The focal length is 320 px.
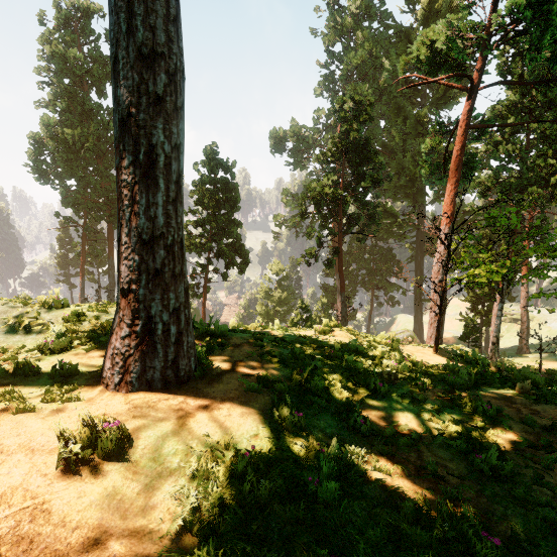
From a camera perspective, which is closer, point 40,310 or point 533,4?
point 40,310

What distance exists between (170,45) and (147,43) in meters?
0.31

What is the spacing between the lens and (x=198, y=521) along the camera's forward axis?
9.23 ft

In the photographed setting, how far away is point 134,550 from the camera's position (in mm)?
2552

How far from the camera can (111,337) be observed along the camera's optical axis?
16.0ft

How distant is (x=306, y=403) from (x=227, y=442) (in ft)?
5.99

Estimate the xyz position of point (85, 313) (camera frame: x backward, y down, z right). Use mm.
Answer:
(-7439, 843, -4617)

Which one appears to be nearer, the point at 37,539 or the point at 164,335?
the point at 37,539

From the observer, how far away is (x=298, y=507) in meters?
3.21

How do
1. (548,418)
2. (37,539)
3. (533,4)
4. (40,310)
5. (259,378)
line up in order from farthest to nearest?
1. (533,4)
2. (40,310)
3. (548,418)
4. (259,378)
5. (37,539)

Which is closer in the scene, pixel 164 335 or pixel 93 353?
pixel 164 335

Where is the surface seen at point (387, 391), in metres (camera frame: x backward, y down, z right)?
(-6.63, 2.32, 2.23)

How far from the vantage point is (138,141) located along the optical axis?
4615 mm

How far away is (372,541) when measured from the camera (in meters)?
2.97

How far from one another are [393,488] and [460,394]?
410cm

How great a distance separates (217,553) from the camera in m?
2.65

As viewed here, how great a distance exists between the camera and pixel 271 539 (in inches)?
112

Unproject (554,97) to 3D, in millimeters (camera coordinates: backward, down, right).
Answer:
(-28957, -14939, 22852)

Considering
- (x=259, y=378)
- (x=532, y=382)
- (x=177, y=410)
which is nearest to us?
(x=177, y=410)

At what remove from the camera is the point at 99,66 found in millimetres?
40737

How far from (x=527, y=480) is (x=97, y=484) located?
5.22 metres

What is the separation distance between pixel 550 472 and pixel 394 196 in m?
53.8

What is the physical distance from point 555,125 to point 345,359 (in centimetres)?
3242
